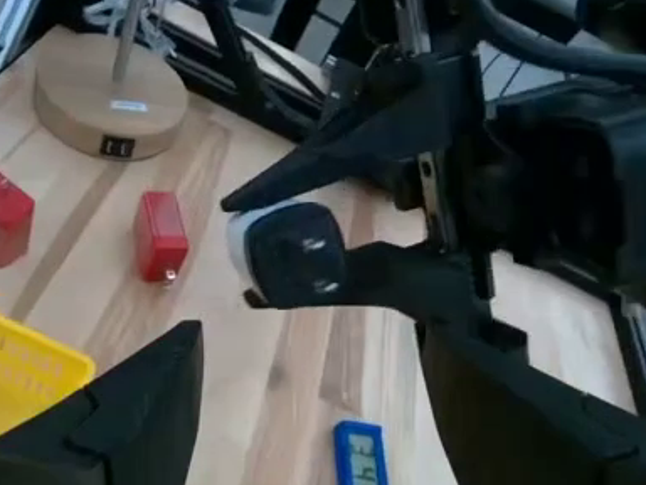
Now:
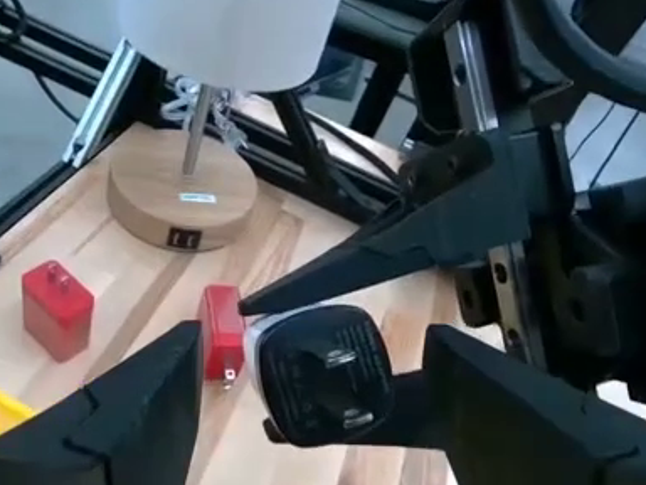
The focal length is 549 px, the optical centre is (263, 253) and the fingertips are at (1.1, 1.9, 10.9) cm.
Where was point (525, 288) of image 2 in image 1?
[444, 182]
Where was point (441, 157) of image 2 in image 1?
[383, 75]
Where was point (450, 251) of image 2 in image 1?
[390, 155]
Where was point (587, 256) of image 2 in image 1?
[492, 157]
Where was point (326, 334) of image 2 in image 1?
[302, 226]
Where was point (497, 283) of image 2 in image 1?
[423, 177]
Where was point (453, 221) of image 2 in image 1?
[393, 130]
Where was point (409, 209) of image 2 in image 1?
[359, 120]
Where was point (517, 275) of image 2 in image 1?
[439, 171]
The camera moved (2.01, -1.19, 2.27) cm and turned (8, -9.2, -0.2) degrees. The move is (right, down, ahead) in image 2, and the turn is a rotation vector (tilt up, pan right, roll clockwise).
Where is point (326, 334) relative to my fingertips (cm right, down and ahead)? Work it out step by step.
Match in image 1: (302, 226)
Lens distortion: small
With the camera's turn undone = (302, 226) rotated by (-8, 9.2, 0.2) degrees = (393, 304)
Disparity in x = 393 − 326 = 67 px
Pixels from centre = 393 − 263 = 130 px
Depth = (focal length × move right − pixels from centre × move ahead) ÷ disparity = (549 × 2.01 − 130 × 2.27) ÷ 67 = (1103.49 − 295.1) ÷ 67 = 808.39 ÷ 67 = 12.1 cm
Right of the camera = (x − centre x) × depth ÷ focal length = (326 − 263) × 12.1 ÷ 549 = 1.4 cm
Down from the camera = (y − centre y) × depth ÷ focal length = (334 − 253) × 12.1 ÷ 549 = 1.8 cm
Offset = (right, down, depth) − fingertips = (1.4, 1.8, 12.1) − (1.1, 1.9, 10.9) = (0.3, -0.1, 1.2) cm
Between the fingers? maybe
